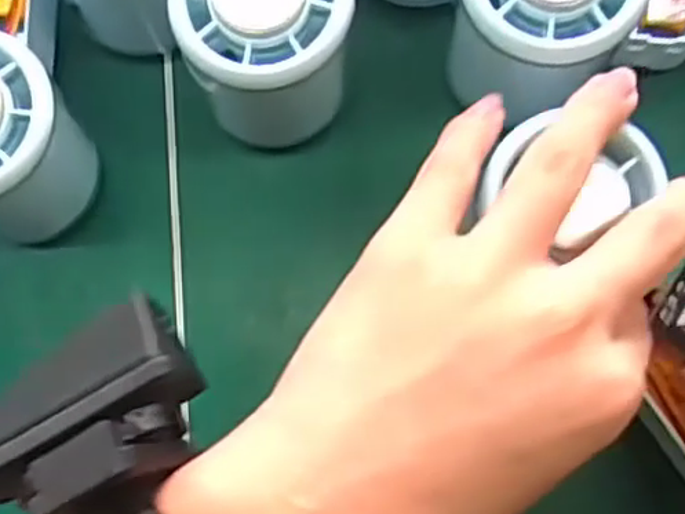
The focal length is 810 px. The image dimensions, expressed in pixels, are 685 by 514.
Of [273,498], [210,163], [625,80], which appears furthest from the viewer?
[210,163]

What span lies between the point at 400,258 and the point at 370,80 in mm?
128

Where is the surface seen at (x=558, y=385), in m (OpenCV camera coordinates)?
(0.053, 0.032, 0.198)

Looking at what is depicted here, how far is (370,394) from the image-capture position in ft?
0.655

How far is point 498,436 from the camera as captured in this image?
0.196m

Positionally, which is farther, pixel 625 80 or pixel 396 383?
pixel 625 80

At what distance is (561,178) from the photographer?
226mm

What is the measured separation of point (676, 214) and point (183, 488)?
5.96 inches

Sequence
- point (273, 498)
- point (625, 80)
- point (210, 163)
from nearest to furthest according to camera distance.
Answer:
point (273, 498) < point (625, 80) < point (210, 163)

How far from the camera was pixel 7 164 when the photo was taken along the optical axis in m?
0.265

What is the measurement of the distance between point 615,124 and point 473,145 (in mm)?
40

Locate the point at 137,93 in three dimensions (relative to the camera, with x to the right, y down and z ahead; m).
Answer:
(-0.080, -0.061, 0.328)

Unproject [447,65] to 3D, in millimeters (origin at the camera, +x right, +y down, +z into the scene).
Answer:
(39, -69, 323)

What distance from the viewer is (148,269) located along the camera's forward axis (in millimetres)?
319

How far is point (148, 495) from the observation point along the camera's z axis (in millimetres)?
197

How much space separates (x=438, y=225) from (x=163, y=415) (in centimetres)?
8.9

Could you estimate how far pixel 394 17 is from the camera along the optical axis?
32.0 cm

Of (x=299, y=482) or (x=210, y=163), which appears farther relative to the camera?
(x=210, y=163)

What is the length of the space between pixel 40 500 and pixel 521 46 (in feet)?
0.635

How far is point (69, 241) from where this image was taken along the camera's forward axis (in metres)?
0.323

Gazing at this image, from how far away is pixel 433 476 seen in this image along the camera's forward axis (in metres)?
0.195

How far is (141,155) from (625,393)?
20.7cm

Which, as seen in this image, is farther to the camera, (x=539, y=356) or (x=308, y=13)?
(x=308, y=13)
